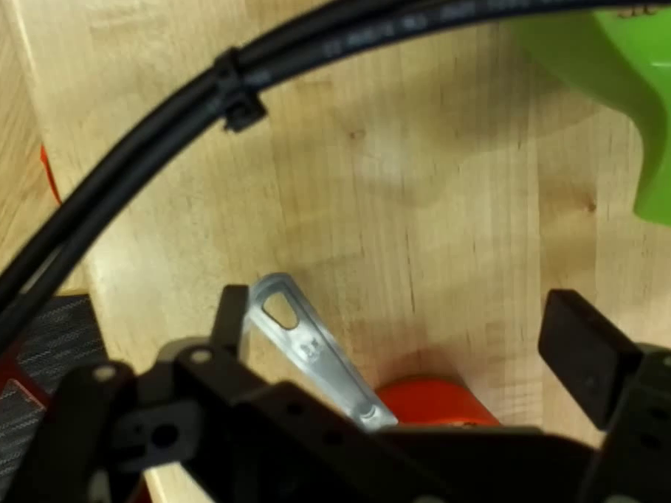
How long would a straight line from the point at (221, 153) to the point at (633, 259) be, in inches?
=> 7.4 inches
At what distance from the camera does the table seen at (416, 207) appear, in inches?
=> 8.7 inches
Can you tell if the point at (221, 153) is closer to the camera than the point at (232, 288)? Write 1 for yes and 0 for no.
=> 0
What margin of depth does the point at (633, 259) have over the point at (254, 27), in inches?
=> 2.4 inches
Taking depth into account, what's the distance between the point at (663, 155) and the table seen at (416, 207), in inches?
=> 3.8 inches
